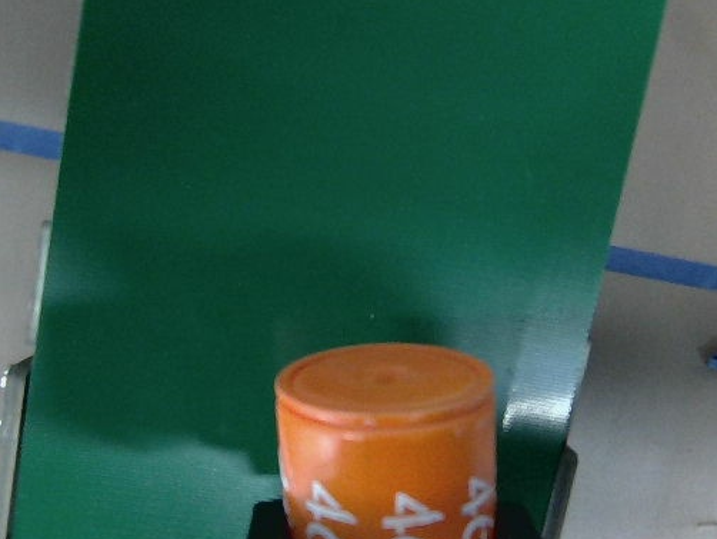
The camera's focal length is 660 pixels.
- Camera distance of pixel (706, 371)?
A) 272 mm
B) 76 mm
C) 144 mm
- A
- how far between pixel (663, 425) and pixel (294, 438)
A) 200 mm
B) 305 mm
C) 131 mm
- A
- Could you check which is nearer to the camera, pixel (663, 425) or pixel (274, 295)?
A) pixel (663, 425)
B) pixel (274, 295)
- B
- farther from camera: pixel (279, 479) than pixel (294, 438)?
A) No
B) Yes
- B
- From the camera's point of view, is pixel (703, 67) more than 500 mm away?
A) No
B) Yes
- A
- Tell me how far it is between pixel (274, 295) and pixel (279, 479).
A) 52 mm
B) 108 mm
C) 75 mm
- A
- depth of pixel (17, 312)
A) 888 mm
B) 124 mm
C) 240 mm
D) 461 mm
- C
